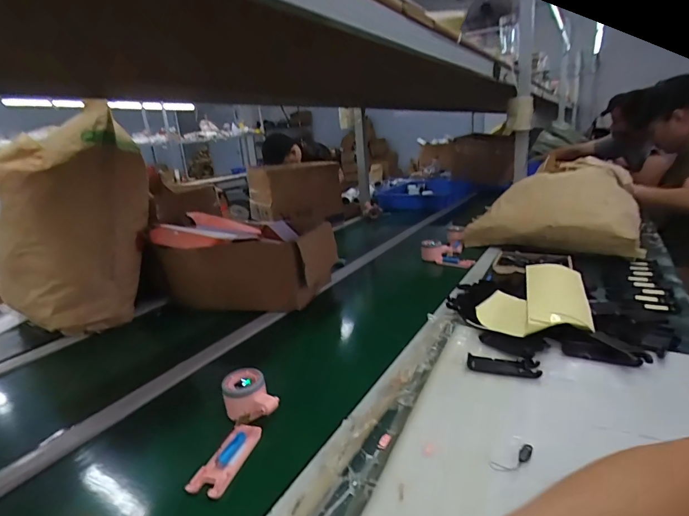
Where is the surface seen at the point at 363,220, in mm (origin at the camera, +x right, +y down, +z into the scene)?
(93, -178, 1866)

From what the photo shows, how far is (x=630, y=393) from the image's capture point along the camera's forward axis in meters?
0.526

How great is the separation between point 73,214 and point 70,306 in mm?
189

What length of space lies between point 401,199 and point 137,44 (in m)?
1.296

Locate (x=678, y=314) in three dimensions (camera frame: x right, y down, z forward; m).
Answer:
(0.623, 0.106, 0.732)

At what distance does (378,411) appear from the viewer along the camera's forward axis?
1.685 feet

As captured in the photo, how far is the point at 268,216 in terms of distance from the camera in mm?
1583

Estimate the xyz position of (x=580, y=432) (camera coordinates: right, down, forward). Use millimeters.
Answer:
(283, 210, 469)

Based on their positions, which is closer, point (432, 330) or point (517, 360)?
point (517, 360)

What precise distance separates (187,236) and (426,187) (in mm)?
1630

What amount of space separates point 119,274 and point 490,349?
2.506ft

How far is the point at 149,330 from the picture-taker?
0.881 meters

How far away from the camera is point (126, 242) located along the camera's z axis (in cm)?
85.7

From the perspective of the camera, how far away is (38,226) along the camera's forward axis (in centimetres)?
75.6

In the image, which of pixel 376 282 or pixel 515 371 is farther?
pixel 376 282

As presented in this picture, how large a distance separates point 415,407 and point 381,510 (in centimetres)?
16.2

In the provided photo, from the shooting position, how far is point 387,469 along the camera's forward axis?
43.3 cm

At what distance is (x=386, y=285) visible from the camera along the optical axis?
1.141 metres

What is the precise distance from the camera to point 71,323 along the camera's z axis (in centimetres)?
79.3

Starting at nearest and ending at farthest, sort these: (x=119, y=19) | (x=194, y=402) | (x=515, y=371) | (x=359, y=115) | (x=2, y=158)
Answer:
(x=515, y=371) → (x=194, y=402) → (x=2, y=158) → (x=119, y=19) → (x=359, y=115)

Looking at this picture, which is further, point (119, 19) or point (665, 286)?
point (119, 19)

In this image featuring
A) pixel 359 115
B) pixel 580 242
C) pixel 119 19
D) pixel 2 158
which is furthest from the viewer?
pixel 359 115

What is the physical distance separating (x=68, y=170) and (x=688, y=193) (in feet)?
6.144
